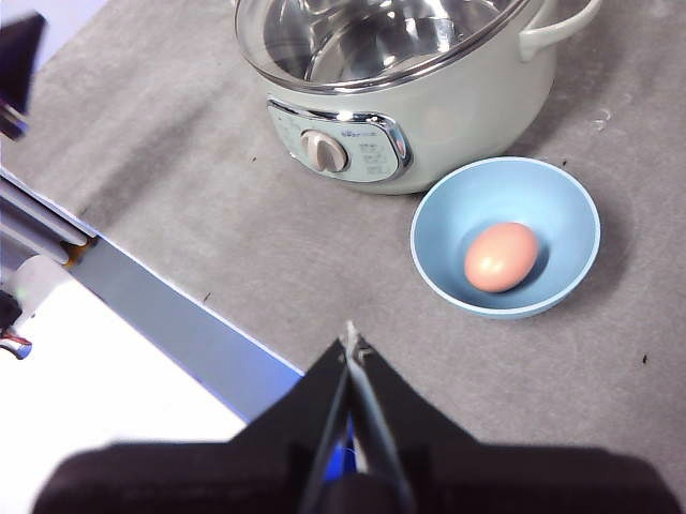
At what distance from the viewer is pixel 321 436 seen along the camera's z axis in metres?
0.082

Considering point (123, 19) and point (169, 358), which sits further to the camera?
point (123, 19)

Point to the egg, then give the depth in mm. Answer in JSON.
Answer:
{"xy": [502, 257], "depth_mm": 332}

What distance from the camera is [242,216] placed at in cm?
47.4

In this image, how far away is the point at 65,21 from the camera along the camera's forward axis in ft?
2.491

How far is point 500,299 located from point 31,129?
26.31 inches

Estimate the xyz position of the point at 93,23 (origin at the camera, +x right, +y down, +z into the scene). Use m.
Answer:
(-0.405, -0.366, 0.761)

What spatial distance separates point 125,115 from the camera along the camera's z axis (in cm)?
61.4

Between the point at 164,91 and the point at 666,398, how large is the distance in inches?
23.99

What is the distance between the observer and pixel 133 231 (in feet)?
1.671

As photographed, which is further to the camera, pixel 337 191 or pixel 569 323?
pixel 337 191

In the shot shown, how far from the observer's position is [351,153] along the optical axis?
0.355m

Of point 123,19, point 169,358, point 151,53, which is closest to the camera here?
point 169,358

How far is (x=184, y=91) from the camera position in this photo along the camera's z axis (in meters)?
0.600

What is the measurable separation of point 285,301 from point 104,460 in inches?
14.21

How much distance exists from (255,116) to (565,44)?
1.051ft

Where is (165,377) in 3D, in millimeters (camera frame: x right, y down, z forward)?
(-160, 105, 417)

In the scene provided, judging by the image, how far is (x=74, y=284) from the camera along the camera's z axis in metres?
0.504
